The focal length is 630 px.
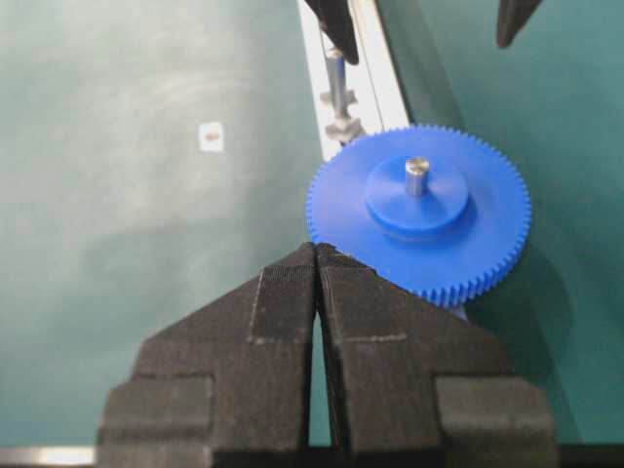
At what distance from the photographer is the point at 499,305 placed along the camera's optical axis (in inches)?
15.17

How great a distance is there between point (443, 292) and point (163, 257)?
8.15 inches

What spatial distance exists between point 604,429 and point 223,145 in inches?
12.94

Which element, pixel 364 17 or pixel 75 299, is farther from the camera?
pixel 364 17

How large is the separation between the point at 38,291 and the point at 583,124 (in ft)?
1.341

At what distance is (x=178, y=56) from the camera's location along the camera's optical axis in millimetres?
587

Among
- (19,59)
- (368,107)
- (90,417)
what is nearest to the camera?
(90,417)

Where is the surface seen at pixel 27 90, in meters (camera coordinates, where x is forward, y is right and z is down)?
(0.585, -0.259, -0.141)

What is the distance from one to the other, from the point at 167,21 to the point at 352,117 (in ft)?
0.860

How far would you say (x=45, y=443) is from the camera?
364mm

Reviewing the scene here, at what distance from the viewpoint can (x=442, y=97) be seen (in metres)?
0.505

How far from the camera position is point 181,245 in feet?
1.453

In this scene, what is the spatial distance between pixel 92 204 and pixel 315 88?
0.196 m

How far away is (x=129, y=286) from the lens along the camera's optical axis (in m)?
0.427

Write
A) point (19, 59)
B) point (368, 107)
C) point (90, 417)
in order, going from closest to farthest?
1. point (90, 417)
2. point (368, 107)
3. point (19, 59)

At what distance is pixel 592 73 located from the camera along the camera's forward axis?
1.647 ft

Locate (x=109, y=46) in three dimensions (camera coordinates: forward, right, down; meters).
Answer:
(0.613, -0.192, -0.191)

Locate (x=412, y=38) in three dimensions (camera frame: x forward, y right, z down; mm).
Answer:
(555, 92, -180)

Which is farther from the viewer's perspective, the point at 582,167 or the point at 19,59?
the point at 19,59

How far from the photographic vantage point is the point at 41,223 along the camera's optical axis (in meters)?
0.473

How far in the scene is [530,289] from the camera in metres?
0.390

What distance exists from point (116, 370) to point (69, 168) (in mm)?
197

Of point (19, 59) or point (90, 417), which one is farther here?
point (19, 59)
